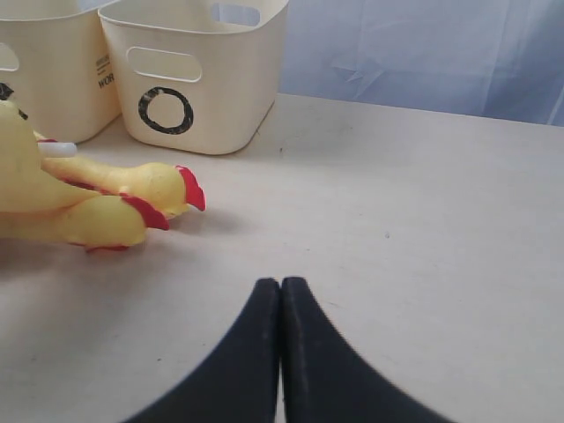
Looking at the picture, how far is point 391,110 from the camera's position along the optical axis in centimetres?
65.4

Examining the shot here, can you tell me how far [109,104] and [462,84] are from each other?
56.5 centimetres

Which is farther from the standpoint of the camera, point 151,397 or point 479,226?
point 479,226

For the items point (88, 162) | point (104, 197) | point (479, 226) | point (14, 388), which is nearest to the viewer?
point (14, 388)

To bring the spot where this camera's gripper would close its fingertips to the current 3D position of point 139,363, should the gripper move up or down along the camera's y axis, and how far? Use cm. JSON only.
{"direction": "down", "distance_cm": 8.2}

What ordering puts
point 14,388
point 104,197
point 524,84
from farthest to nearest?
1. point 524,84
2. point 104,197
3. point 14,388

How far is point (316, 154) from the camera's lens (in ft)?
1.750

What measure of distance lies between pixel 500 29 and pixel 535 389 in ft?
1.903

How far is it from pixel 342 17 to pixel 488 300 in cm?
53.4

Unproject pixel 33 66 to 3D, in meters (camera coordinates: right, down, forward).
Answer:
(-0.247, -0.126, 0.438)

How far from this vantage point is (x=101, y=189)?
36.8 cm

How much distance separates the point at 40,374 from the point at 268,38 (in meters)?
0.386

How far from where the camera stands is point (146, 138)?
0.514 meters

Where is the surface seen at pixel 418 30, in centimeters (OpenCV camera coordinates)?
(22.3, -26.6, 71.5)

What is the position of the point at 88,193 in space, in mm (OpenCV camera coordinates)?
(-149, 0, 337)

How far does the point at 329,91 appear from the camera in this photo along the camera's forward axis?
80.5 cm

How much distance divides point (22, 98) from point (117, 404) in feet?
1.122

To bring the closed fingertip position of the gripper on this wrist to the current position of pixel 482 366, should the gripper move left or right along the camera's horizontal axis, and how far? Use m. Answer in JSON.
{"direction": "right", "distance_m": 0.142}

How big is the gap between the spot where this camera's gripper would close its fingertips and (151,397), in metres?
0.201

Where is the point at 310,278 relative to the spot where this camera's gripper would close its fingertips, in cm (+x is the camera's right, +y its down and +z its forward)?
(2.5, 3.9, 24.4)

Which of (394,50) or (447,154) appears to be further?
(394,50)

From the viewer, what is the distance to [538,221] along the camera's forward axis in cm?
45.0

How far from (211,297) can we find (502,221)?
30.4 cm

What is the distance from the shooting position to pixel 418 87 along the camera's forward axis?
2.510ft

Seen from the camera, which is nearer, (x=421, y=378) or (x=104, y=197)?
(x=421, y=378)

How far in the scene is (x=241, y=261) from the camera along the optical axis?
37.6 centimetres

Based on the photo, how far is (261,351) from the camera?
8.0 centimetres
